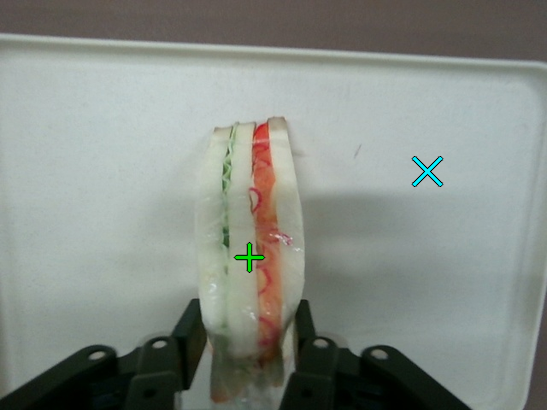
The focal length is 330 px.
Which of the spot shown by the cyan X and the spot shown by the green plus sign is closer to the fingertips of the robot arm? spot shown by the green plus sign
